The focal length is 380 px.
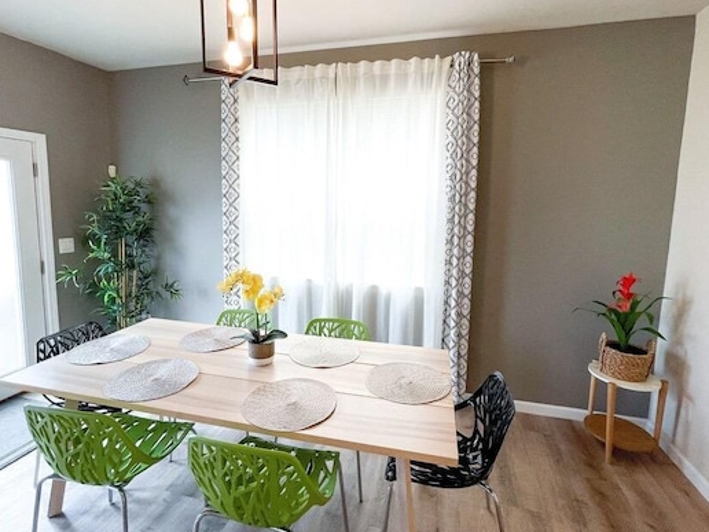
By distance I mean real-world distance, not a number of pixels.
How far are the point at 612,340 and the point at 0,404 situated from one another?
4.30m

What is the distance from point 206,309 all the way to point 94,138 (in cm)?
183

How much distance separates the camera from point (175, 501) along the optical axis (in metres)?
1.98

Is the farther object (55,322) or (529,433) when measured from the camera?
(55,322)

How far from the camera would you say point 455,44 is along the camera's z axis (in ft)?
8.35

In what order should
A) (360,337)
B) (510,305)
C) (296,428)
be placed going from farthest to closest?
(510,305) > (360,337) > (296,428)

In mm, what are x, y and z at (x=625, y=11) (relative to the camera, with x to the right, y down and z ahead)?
(1595, -1502, 2175)

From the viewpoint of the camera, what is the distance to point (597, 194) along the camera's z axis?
8.13 ft

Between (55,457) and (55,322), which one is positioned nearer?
(55,457)

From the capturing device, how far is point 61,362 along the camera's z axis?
5.82 feet

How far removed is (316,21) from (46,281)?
2867mm

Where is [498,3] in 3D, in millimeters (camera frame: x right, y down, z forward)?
(822, -1511, 2108)

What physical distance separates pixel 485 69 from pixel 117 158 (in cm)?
323

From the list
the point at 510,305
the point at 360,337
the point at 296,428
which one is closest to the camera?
the point at 296,428

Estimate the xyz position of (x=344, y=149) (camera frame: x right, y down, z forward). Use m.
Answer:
(-0.08, -0.88, 2.78)

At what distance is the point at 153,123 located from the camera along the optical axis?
326 centimetres

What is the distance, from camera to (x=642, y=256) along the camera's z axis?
2.48 metres

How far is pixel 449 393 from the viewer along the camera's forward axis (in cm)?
156

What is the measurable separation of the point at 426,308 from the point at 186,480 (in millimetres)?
1791

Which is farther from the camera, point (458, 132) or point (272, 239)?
point (272, 239)

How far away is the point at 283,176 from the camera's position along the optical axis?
2.94m

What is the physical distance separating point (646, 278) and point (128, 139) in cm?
422

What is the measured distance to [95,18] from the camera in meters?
2.32
